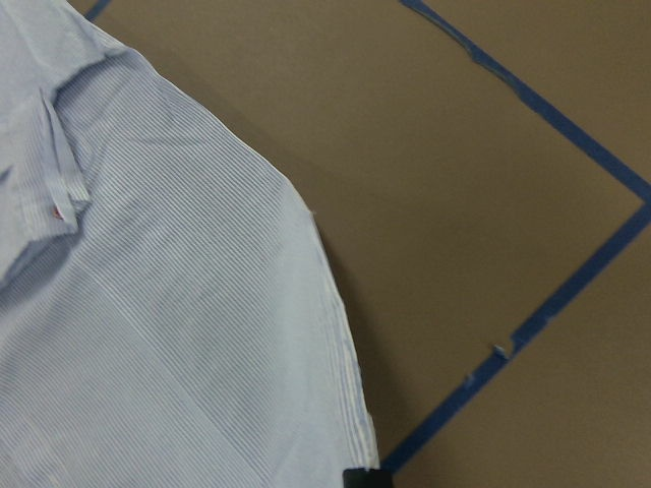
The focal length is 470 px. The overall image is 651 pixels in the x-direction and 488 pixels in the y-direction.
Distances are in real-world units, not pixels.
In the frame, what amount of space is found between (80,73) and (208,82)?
10.1 centimetres

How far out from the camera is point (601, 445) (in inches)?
10.44

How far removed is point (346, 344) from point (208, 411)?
0.418ft

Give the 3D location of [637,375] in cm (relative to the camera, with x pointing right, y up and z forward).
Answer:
(17.7, -7.6, 26.7)

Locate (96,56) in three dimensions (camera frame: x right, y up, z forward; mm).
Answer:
(-178, 143, 362)

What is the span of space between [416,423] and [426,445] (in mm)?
14

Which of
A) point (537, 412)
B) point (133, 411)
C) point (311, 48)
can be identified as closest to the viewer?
point (537, 412)

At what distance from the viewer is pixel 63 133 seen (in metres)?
0.349

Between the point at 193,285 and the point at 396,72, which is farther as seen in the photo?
the point at 396,72

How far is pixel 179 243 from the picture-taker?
0.303 meters

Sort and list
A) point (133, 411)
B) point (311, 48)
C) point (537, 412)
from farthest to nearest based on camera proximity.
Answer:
point (311, 48) > point (133, 411) > point (537, 412)

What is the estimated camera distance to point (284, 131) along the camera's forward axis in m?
0.335

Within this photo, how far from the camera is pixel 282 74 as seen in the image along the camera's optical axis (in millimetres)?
343

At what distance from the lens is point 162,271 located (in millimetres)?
302

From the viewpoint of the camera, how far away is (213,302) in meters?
0.291

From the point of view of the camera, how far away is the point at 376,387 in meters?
0.294

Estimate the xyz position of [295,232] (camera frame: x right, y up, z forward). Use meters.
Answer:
(-0.019, 0.006, 0.290)

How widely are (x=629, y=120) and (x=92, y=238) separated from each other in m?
0.358

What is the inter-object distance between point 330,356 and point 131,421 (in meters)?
0.168

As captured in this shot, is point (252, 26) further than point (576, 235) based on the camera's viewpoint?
Yes

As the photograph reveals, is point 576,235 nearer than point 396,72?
Yes

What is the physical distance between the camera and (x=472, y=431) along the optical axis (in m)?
0.279

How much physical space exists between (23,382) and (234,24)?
299mm
